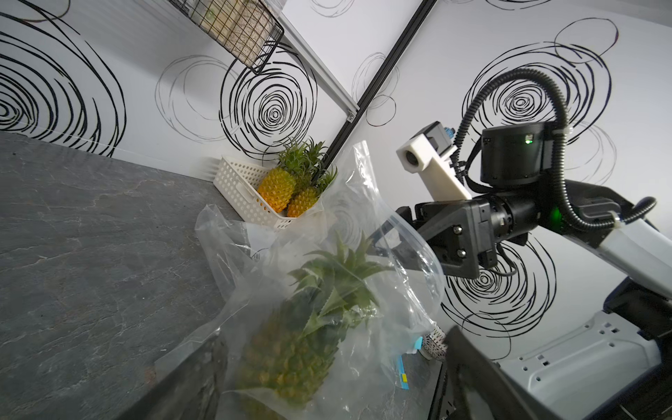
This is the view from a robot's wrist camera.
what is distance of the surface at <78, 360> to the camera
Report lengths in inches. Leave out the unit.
8.5
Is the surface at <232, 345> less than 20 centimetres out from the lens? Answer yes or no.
no
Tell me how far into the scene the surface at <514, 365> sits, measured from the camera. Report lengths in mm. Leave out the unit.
388
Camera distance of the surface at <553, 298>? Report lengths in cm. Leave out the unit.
60.4
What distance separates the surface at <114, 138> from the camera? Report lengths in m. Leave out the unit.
0.489
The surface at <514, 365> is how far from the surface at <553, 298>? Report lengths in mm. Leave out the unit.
346
